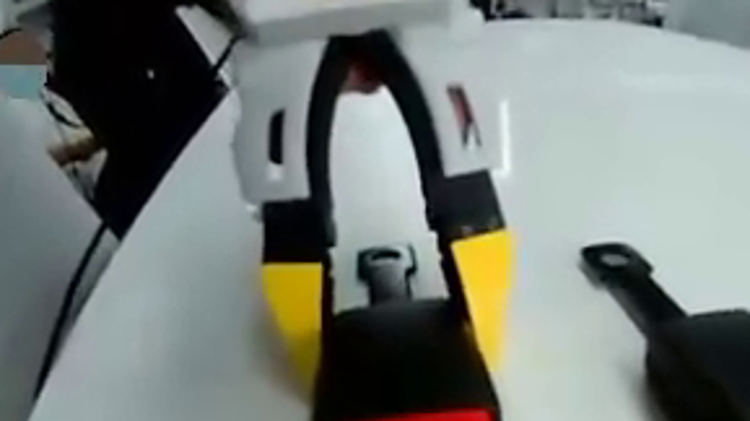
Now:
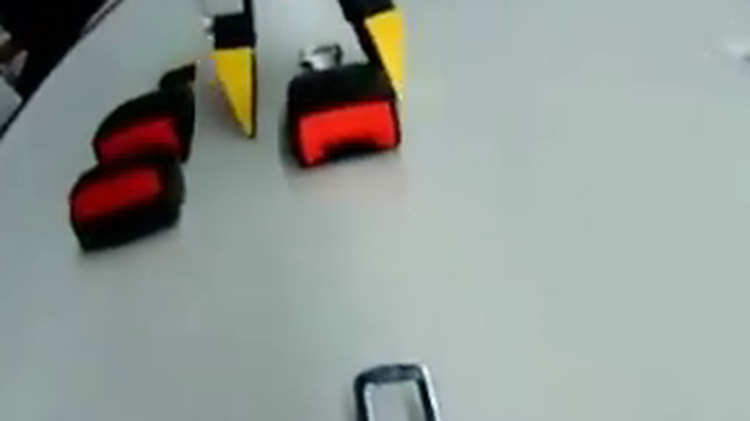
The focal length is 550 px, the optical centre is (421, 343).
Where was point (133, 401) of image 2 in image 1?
out of view
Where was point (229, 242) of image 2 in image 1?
out of view
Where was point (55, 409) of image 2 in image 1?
out of view
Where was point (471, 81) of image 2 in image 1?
out of view
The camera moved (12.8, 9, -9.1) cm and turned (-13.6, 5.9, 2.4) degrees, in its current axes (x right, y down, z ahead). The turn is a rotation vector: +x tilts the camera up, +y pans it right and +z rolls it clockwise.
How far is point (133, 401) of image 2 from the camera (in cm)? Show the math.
In image 1: out of view, so can't triangulate
Depth by eye ≈ 16.6 cm
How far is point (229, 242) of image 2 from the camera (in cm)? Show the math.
In image 1: out of view, so can't triangulate
Depth by eye ≈ 21.3 cm
